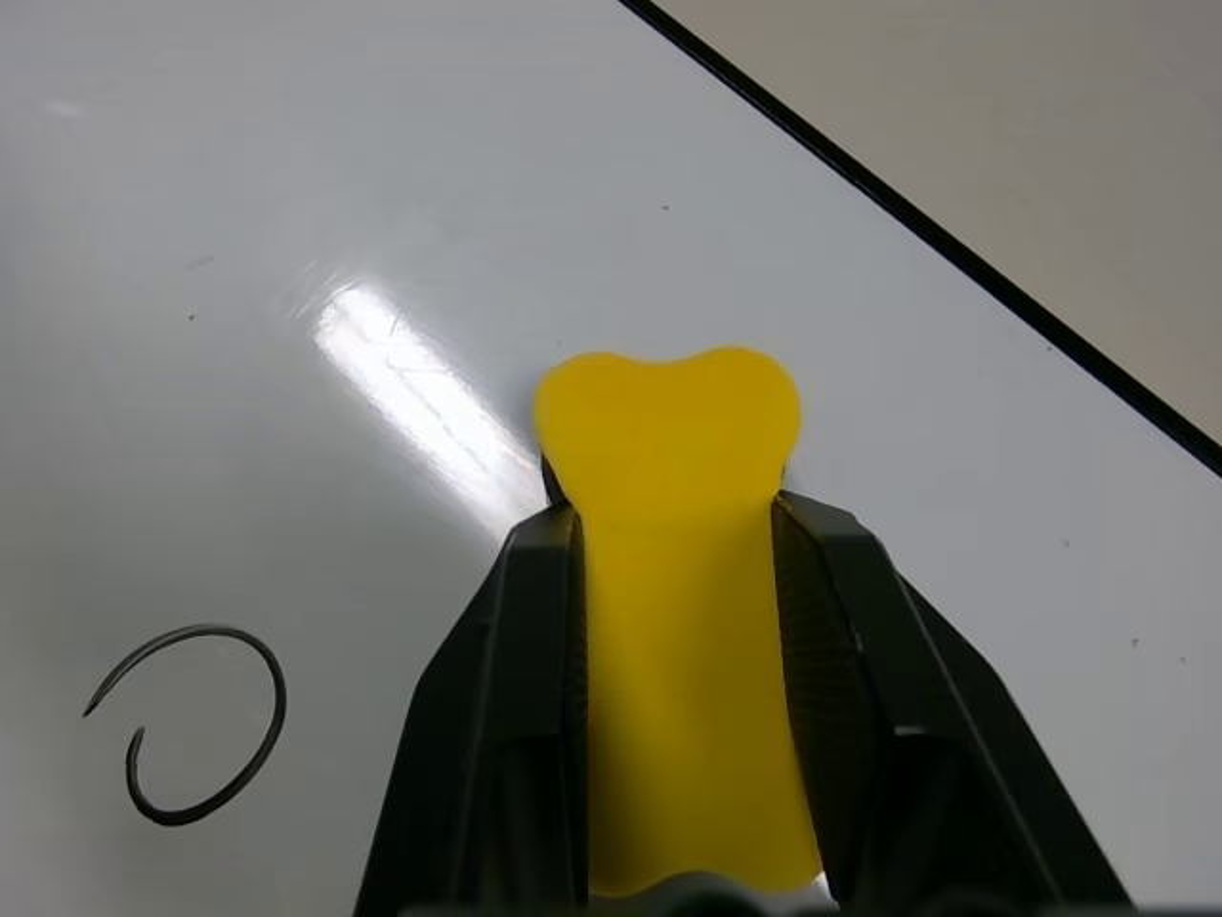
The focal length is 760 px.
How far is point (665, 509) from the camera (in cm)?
9.5
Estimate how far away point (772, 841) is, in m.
0.082
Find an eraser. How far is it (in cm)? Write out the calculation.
Pixel: (669, 572)
Opposite edges: (665, 362), (688, 870)
Size in the image = √((688 − 665)² + (870 − 362)²) = 509 px
Physical size ≈ 6.2 cm
Distance = focal length × physical size ÷ size in the image = 760 × 6.2 ÷ 509 = 9.3 cm
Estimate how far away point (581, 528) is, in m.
0.092
